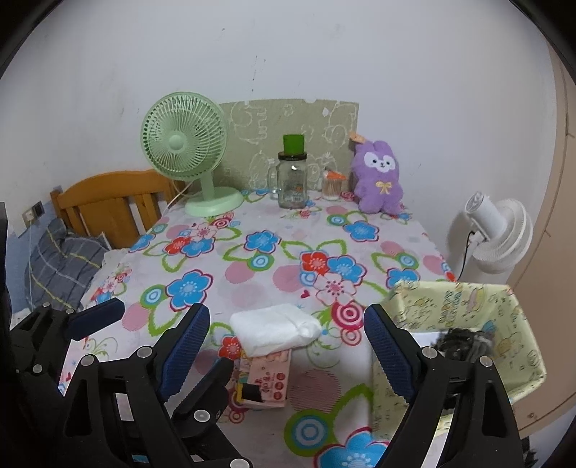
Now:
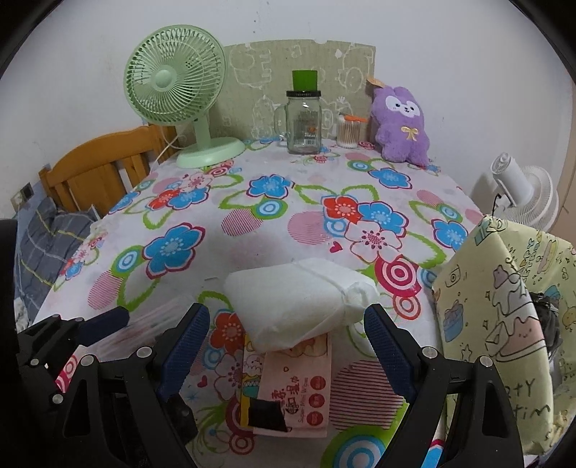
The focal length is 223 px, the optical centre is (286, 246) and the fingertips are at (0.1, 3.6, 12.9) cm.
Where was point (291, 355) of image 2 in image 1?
[267, 360]
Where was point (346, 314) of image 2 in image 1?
[299, 340]
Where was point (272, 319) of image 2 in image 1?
[256, 340]
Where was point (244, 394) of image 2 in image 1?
[239, 383]
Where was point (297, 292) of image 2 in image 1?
[270, 326]
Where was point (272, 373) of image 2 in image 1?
[255, 370]
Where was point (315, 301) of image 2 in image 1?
[280, 332]
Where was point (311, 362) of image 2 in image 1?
[278, 365]
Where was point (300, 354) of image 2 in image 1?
[271, 360]
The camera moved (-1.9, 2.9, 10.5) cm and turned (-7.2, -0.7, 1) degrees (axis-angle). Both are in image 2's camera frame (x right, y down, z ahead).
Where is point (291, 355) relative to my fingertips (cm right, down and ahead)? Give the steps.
In image 1: (267, 360)
Lens distortion: too large to triangulate
Estimated depth: about 12.0 cm
Right of the camera: about 0.3 cm
Down from the camera: about 6.4 cm
From the fingertips = (right, down, depth) - fingertips = (0.3, 6.4, 12.0) - (0.1, 3.6, 12.9) = (0.2, 2.8, -0.9) cm
If I closed now, would that point be between the fingertips? no
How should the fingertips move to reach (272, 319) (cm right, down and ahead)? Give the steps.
In image 1: (256, 340)
Lens distortion: too large to triangulate
Estimated depth: about 11.8 cm
Right of the camera = (x - centre x) * depth / focal length = (272 - 286) * 11.8 / 223 = -0.7 cm
Down from the camera = (y - centre y) * depth / focal length = (319 - 246) * 11.8 / 223 = 3.9 cm
From the fingertips = (right, down, depth) - fingertips = (-0.7, 3.9, 11.8) - (0.1, 3.6, 12.9) = (-0.8, 0.3, -1.1) cm
If I closed now, would that point be between the fingertips? yes
